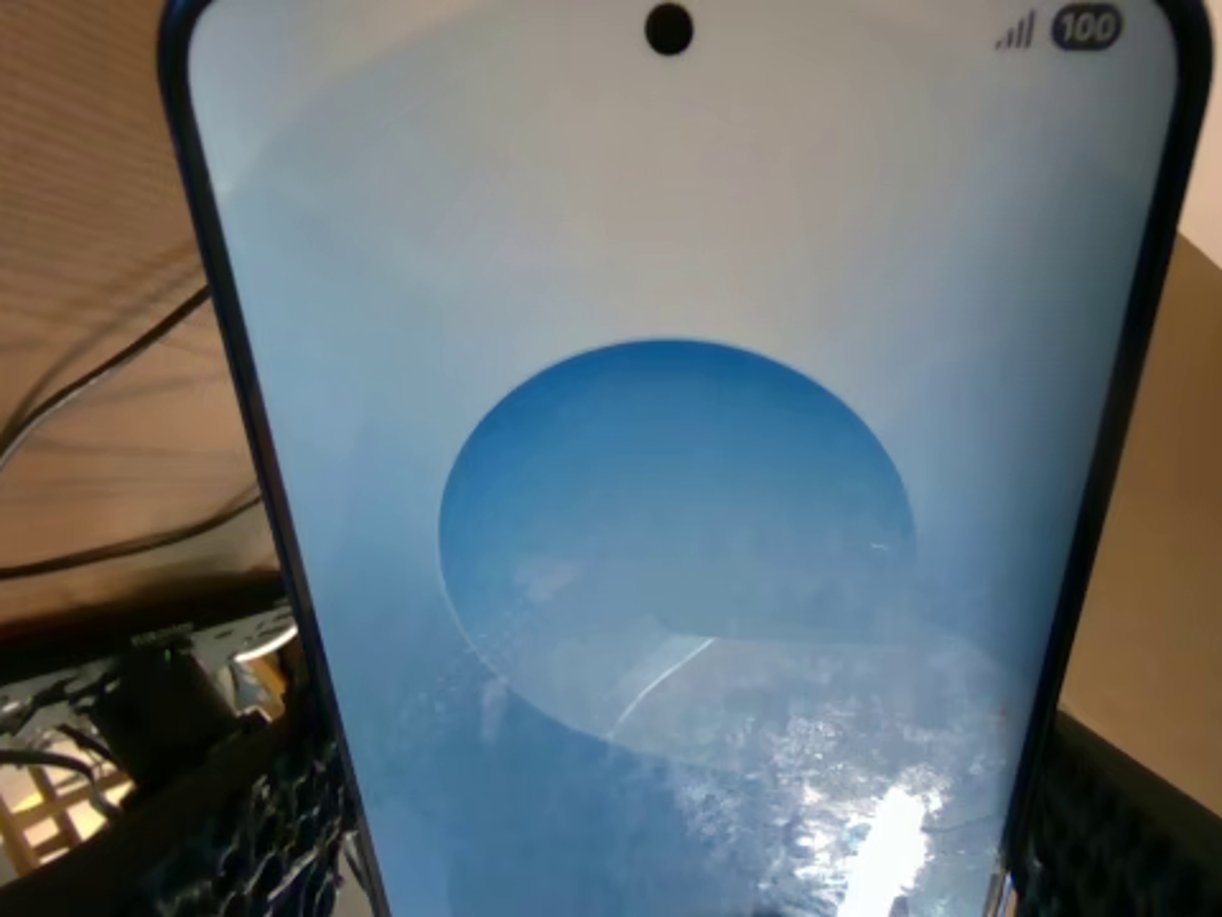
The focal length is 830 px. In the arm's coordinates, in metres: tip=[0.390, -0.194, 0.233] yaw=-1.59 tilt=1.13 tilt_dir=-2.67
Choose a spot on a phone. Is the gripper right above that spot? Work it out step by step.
Phone: pixel (688, 271)
Going straight down, the gripper lands at: (677, 753)
Error right in the picture ≈ 0.030 m
Error up in the picture ≈ 0.038 m
Picture right, in the arm's axes = (cos(yaw), sin(yaw)) = (cos(-1.59), sin(-1.59)) = (-0.019, -1.000)
Picture up, in the arm's axes = (-sin(yaw), cos(yaw)) = (1.000, -0.019)
Move = error right × picture right + error up × picture up = 0.030 × (-0.019, -1.000) + 0.038 × (1.000, -0.019) = (0.037, -0.031) m
Target = tip + move = (0.390, -0.194) + (0.037, -0.031) = (0.427, -0.225) m
Length of the move = √(0.037² + (-0.031)²) = 0.048 m
Lined up (within 0.02 m)? 0.048 ≥ 0.02, so no
